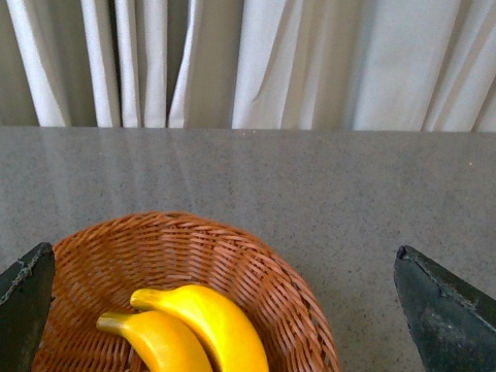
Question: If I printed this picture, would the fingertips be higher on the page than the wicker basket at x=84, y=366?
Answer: yes

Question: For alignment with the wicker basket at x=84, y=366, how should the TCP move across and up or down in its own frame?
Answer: left: 8.8 cm and down: 21.4 cm

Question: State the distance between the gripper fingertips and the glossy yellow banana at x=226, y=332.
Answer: about 20.5 cm

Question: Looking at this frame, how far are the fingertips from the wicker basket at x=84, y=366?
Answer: about 25.7 cm

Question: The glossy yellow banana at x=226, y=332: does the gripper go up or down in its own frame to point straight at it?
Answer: down

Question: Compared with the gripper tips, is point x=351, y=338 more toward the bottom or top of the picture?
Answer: bottom

